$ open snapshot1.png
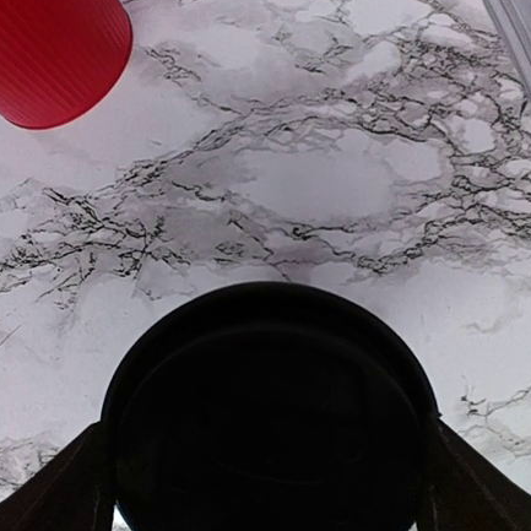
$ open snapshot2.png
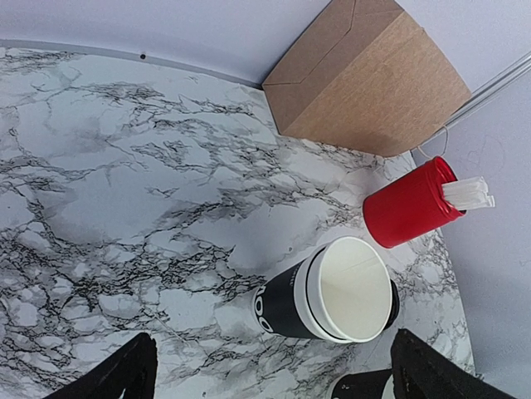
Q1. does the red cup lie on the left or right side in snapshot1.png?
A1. left

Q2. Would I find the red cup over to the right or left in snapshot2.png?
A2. right

